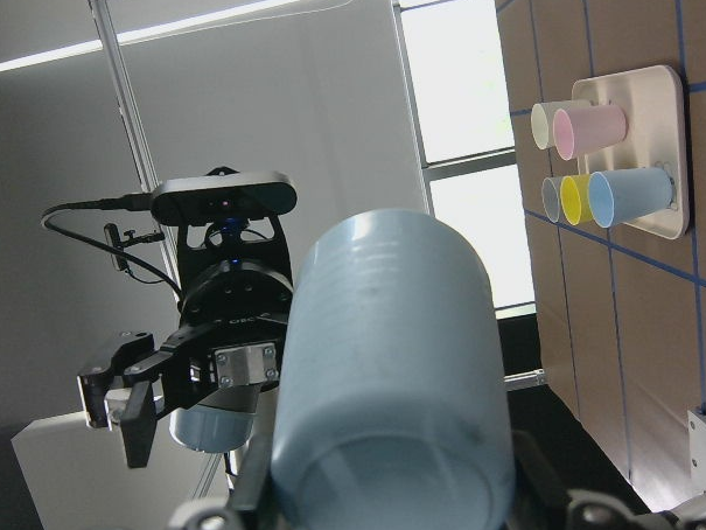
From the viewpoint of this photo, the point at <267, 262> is 0.4 m away.
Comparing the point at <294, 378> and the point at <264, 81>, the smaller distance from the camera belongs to the point at <294, 378>.
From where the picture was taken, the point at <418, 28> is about 2.4 m away.
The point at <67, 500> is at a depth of 2.7 m.
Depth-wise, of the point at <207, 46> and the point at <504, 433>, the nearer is the point at <504, 433>.
